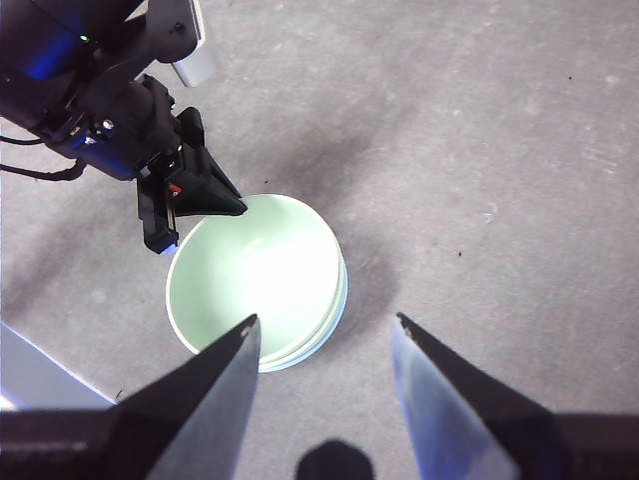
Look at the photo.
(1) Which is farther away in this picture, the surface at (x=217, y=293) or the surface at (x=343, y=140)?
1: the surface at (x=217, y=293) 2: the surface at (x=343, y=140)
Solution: 2: the surface at (x=343, y=140)
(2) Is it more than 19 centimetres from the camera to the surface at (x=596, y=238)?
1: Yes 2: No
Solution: 1: Yes
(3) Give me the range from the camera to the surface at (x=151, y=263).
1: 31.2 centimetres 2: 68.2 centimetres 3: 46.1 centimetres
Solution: 3: 46.1 centimetres
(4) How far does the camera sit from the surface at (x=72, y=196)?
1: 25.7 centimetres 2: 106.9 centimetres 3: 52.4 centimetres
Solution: 3: 52.4 centimetres
